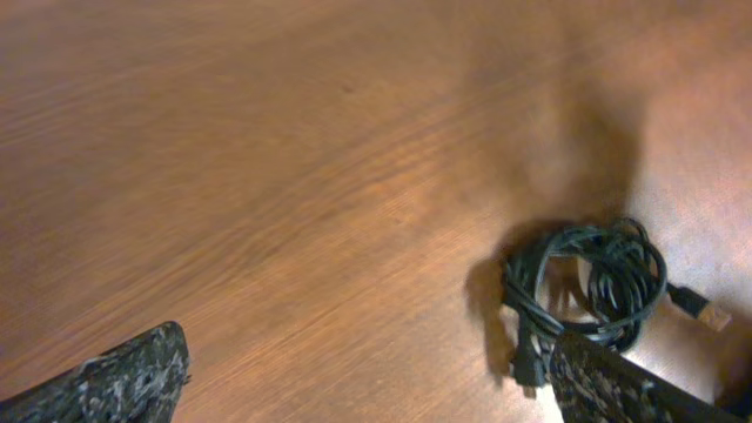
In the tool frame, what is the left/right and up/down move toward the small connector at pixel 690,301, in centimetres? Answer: Shift 21.7 centimetres to the right and 9.8 centimetres down.
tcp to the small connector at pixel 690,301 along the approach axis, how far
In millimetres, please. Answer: Roughly 137 millimetres ahead of the tips.
